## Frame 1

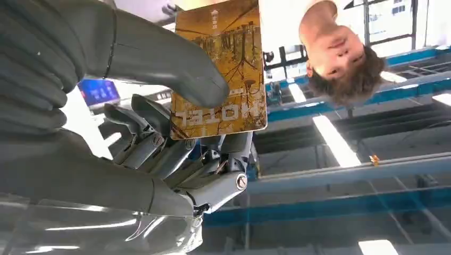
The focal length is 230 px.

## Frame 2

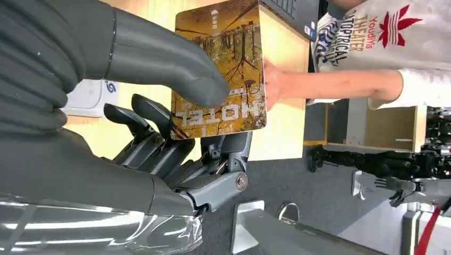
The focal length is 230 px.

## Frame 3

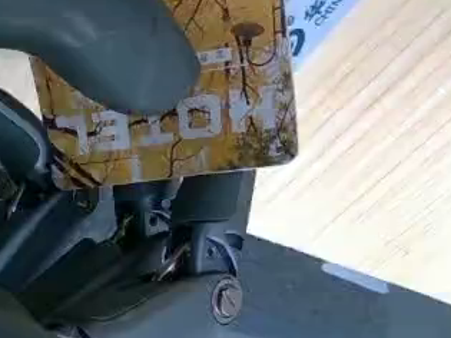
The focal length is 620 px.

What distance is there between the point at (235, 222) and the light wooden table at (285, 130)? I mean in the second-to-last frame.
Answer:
113 cm
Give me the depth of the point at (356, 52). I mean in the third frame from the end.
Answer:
61 cm
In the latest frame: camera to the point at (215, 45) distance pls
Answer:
12 cm
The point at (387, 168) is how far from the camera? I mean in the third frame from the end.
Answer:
199 cm
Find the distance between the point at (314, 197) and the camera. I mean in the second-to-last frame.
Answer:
241 cm
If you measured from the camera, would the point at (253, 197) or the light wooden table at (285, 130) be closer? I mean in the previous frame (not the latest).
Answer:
the light wooden table at (285, 130)
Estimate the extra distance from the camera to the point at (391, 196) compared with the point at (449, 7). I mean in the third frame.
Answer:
6 cm
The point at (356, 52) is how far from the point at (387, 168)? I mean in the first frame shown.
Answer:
183 cm
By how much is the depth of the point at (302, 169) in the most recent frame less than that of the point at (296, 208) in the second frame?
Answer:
191 cm
